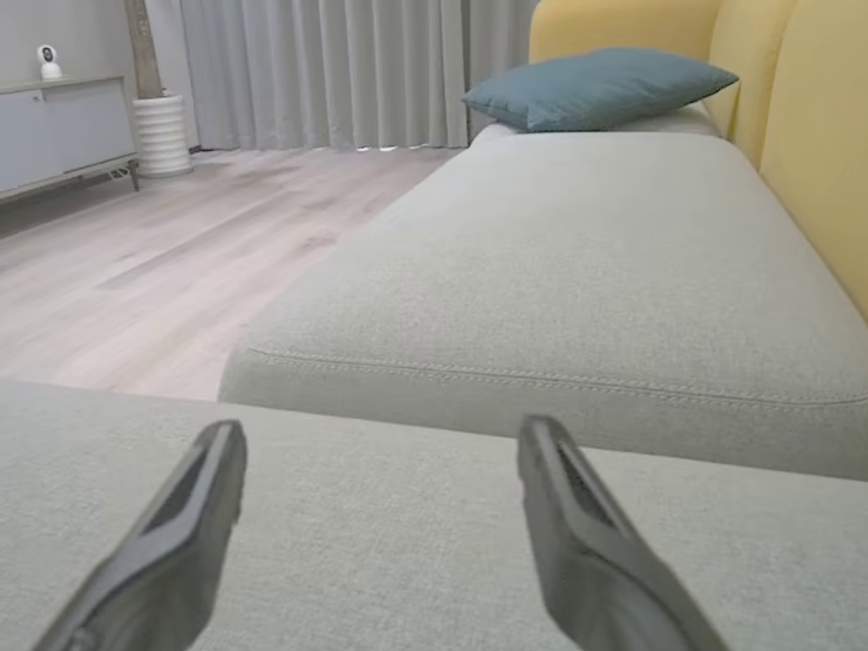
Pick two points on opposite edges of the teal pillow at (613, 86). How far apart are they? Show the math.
True size ≈ 50.8 cm
Edges: (485, 113), (715, 66)
Apparent size = √((715 - 485)² + (113 - 66)²) = 235 px
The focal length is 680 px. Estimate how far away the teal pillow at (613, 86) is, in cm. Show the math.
Distance = focal length × true size / apparent size = 680 × 50.8 / 235 = 147.0 cm
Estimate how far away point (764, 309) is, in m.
0.54
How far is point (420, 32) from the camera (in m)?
3.42
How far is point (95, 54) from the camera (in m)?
3.17
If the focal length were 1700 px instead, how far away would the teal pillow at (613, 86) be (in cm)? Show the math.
Distance = focal length × true size / apparent size = 1700 × 50.8 / 235 = 367.5 cm
